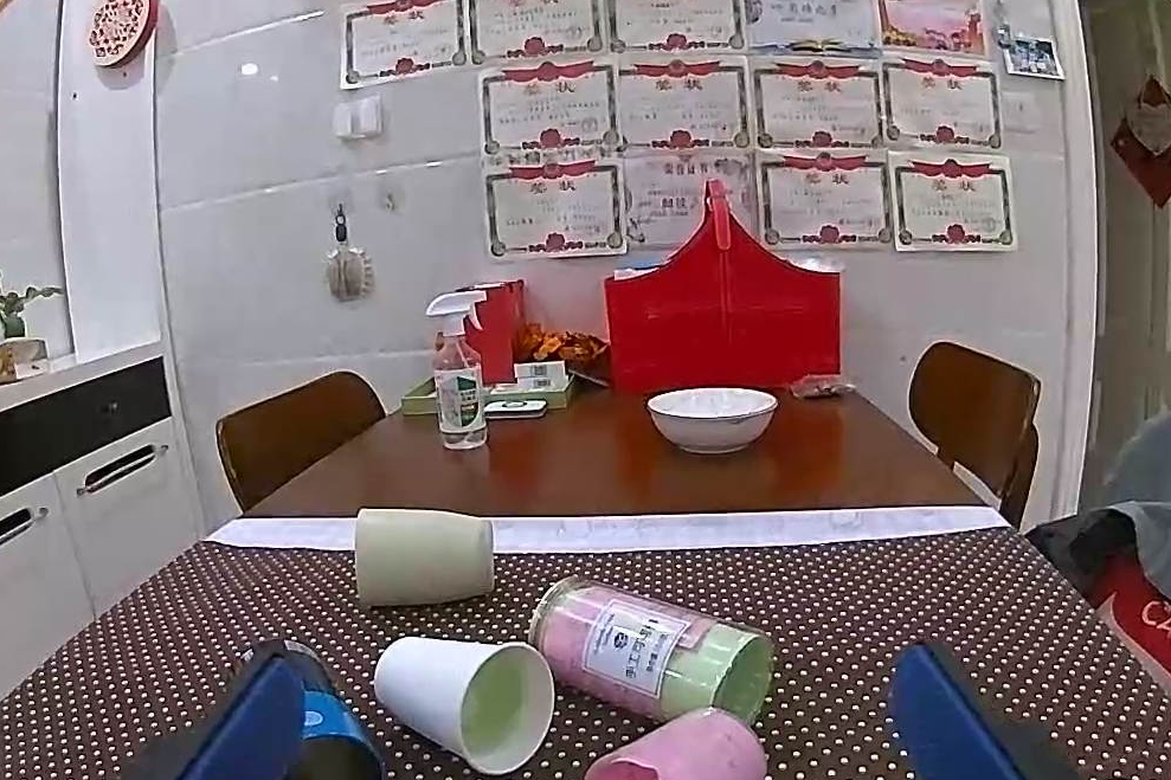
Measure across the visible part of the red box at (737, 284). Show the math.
Actual size ≈ 41.6 cm
Edge pixels: (606, 291), (840, 280)
Size in pixels = √((840 - 606)² + (291 - 280)²) = 234 px
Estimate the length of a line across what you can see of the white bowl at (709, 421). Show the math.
Actual size ≈ 14.9 cm
Edge pixels: (652, 420), (770, 420)
Size in pixels = 770 - 652 = 118 px
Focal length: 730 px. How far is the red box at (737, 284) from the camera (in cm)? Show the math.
Depth = focal length · actual size / size in pixels = 730 · 41.6 / 234 = 129.8 cm
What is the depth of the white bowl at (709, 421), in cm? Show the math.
Depth = focal length · actual size / size in pixels = 730 · 14.9 / 118 = 92.2 cm
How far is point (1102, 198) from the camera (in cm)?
200.0
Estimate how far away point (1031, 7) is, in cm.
118.1
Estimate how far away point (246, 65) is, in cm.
137.0
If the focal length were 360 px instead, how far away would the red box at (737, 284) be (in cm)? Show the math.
Depth = focal length · actual size / size in pixels = 360 · 41.6 / 234 = 64.0 cm
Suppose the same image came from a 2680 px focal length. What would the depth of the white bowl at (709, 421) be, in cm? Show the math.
Depth = focal length · actual size / size in pixels = 2680 · 14.9 / 118 = 338.4 cm
